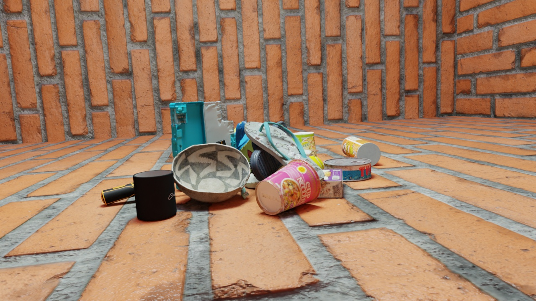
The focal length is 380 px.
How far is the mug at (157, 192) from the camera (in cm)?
79.2
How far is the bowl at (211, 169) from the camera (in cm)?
88.5
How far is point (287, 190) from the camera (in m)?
0.72
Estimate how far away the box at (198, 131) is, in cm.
100.8
